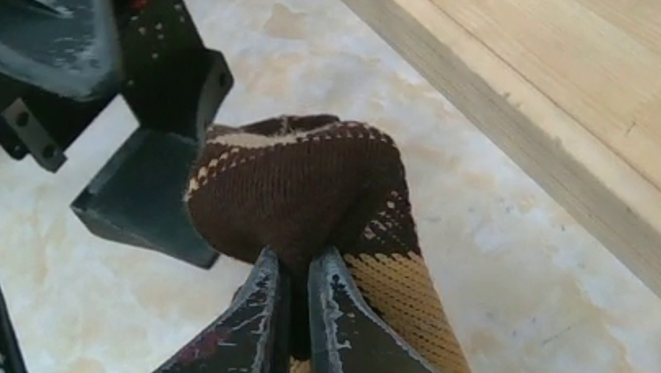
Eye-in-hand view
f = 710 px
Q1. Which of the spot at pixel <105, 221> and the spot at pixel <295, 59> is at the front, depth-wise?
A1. The spot at pixel <105, 221> is nearer the lens.

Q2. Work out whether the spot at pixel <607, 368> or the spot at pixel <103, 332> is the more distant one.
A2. It's the spot at pixel <103, 332>.

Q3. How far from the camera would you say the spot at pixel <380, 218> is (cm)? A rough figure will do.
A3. Close to 14 centimetres.

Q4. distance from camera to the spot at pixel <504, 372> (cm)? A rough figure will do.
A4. About 33 centimetres.

